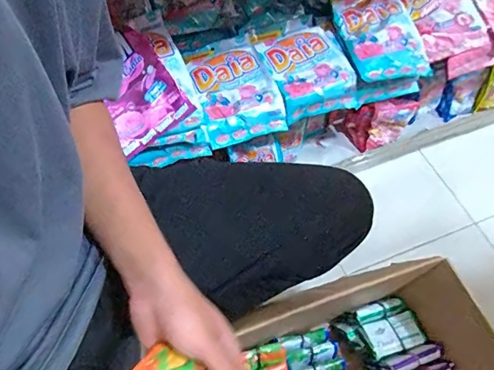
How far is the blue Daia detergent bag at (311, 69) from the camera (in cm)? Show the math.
Edges: (293, 32), (328, 112)
Actual size: about 16.7 cm
Size in the image = sqrt((328 - 293)^2 + (112 - 32)^2) = 87 px
Focal length: about 430 px
Distance from the camera = focal length * actual size / size in the image = 430 * 16.7 / 87 = 82.5 cm
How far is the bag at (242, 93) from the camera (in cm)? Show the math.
Edges: (222, 40), (250, 139)
Actual size: about 18.6 cm
Size in the image = sqrt((250 - 222)^2 + (139 - 40)^2) = 103 px
Distance from the camera = focal length * actual size / size in the image = 430 * 18.6 / 103 = 77.7 cm
